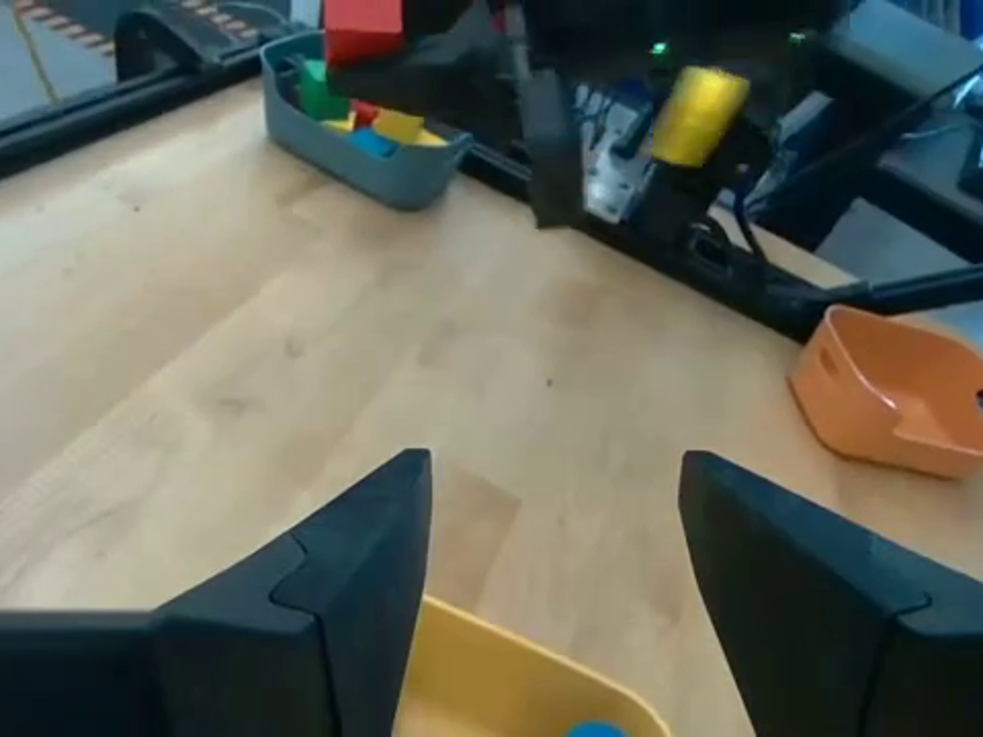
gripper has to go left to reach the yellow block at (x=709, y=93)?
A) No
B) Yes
A) No
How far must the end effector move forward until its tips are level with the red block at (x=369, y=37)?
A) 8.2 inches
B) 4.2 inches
A) 8.2 inches
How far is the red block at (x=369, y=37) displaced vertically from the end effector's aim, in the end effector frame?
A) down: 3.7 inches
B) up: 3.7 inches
B) up: 3.7 inches
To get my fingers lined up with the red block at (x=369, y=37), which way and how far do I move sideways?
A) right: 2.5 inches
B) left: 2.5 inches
B) left: 2.5 inches
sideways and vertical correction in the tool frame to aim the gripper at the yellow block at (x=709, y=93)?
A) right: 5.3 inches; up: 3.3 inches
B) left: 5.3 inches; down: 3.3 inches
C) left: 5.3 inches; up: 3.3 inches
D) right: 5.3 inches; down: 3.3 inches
A) right: 5.3 inches; up: 3.3 inches
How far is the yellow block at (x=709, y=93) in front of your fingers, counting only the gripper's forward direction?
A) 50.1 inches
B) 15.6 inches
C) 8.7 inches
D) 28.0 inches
B) 15.6 inches
